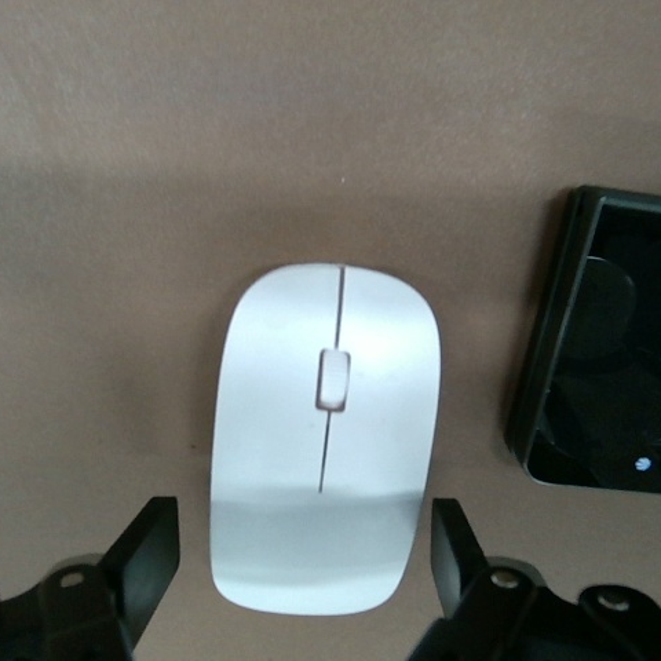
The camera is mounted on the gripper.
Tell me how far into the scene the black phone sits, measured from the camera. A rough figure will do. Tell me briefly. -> Measured from the camera, the black phone is 15 centimetres away.
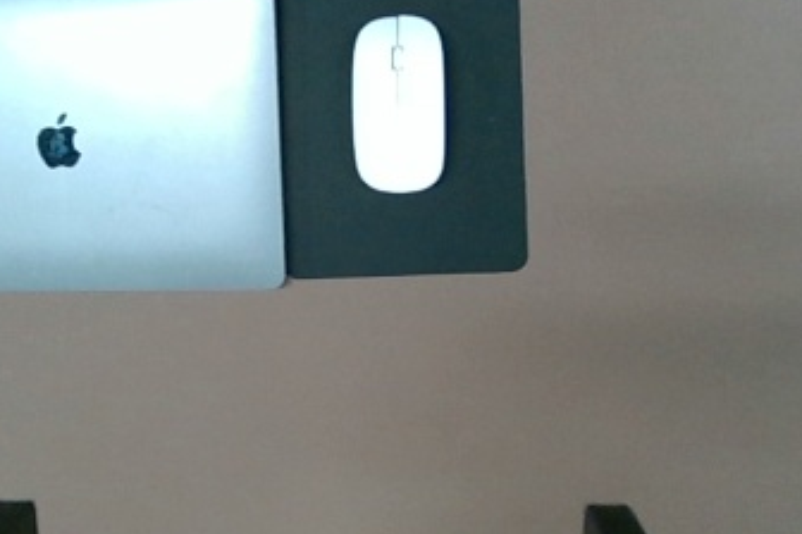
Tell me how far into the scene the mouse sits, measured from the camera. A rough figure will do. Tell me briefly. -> Measured from the camera, the mouse is 59 centimetres away.
